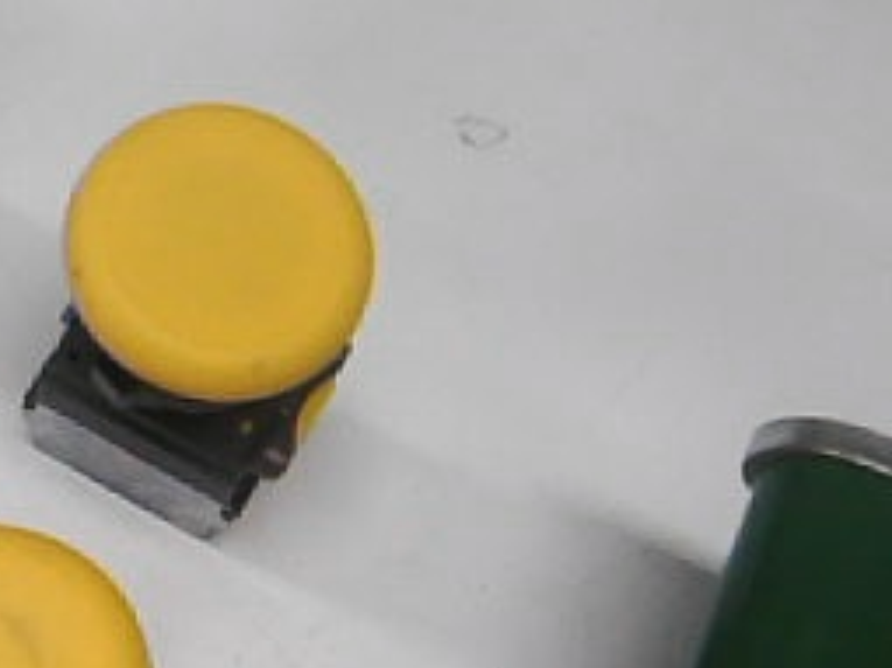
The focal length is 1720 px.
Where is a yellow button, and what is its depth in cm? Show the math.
Pixel: (222, 236)
Edge pixels: (68, 253), (372, 253)
Apparent size = 372 - 68 = 304 px
True size ~ 3.7 cm
Depth = focal length * true size / apparent size = 1720 * 3.7 / 304 = 20.9 cm
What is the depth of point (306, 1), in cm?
30.5
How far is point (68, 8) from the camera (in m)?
0.297
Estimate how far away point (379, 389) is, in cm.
28.8
